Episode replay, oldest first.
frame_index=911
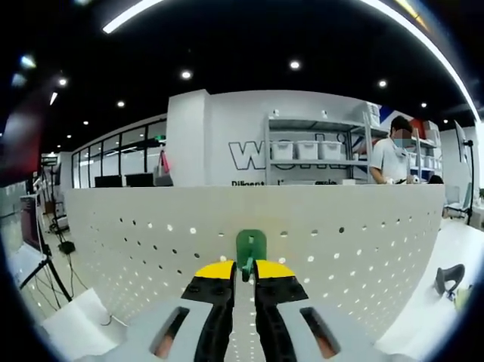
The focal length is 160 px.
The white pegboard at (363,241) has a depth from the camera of 0.1 m.
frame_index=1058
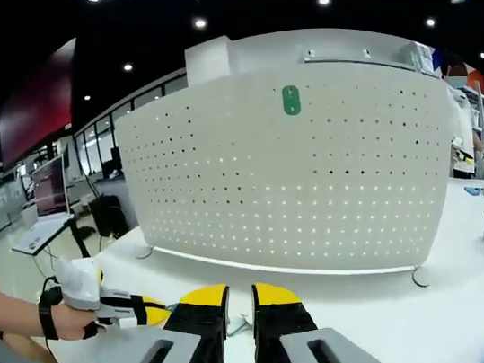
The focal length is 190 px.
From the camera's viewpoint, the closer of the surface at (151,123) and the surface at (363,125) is the surface at (363,125).
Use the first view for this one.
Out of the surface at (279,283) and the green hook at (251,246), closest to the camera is the surface at (279,283).
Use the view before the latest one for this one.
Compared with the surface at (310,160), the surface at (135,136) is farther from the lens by 1.4 m.
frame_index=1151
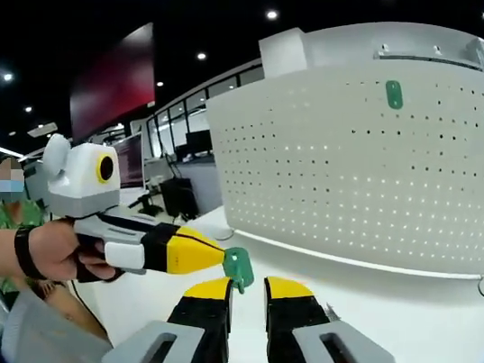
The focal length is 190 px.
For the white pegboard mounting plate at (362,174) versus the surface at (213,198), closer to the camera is the white pegboard mounting plate at (362,174).
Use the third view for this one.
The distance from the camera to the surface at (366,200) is 0.3 m.
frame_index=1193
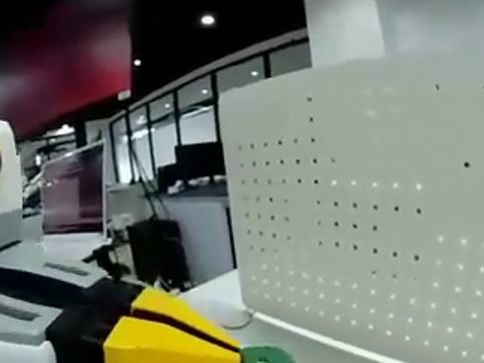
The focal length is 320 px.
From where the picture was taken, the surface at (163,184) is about 3.0 m away.
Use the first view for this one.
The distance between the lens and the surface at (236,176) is 2.6 m.
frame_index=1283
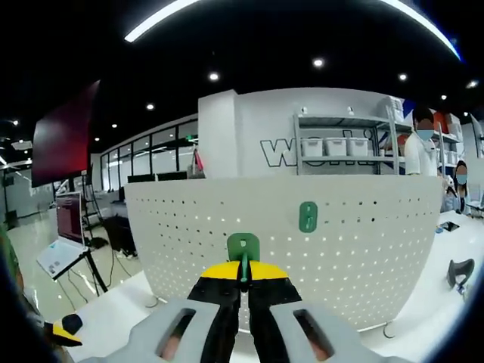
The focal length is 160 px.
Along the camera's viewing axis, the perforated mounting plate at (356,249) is 0.2 m out.
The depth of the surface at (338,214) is 0.2 m.
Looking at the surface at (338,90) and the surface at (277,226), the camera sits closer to the surface at (277,226).
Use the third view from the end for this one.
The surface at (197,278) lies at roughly 0.4 m from the camera.
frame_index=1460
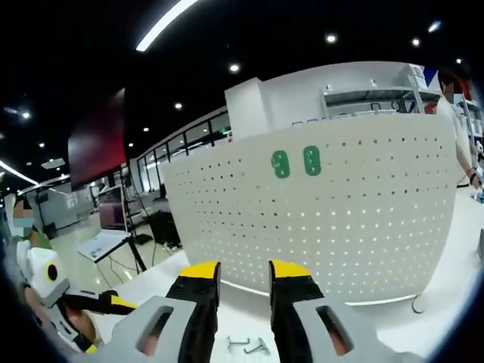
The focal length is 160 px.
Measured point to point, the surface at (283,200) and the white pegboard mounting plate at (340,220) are 0.1 m apart.
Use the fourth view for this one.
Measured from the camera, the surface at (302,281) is 0.4 m away.
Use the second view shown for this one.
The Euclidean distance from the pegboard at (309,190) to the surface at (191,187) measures 0.2 m.
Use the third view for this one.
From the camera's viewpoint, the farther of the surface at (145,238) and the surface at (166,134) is the surface at (166,134).
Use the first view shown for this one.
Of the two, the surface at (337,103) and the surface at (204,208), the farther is the surface at (337,103).
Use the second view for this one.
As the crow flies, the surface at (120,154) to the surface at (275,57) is 2.7 m.
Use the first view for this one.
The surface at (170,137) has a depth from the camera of 2.4 m.
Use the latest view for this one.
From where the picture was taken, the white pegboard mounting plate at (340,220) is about 0.2 m away.
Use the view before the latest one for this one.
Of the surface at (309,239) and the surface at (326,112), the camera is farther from the surface at (326,112).
